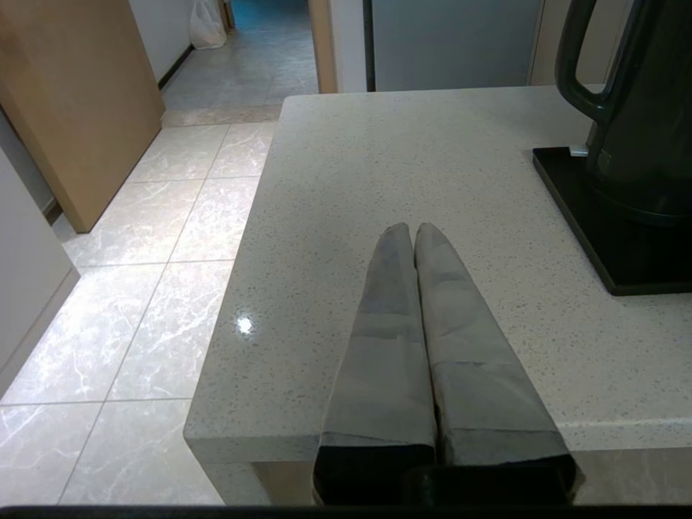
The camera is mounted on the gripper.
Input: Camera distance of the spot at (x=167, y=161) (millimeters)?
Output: 2437 mm
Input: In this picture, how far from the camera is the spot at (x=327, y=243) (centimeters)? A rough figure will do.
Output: 50 cm
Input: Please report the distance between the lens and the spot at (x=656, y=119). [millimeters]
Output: 414 mm
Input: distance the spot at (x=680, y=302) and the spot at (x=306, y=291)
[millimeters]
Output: 335 mm
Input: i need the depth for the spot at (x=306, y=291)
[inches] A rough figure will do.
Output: 18 in
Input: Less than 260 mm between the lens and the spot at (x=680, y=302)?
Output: no
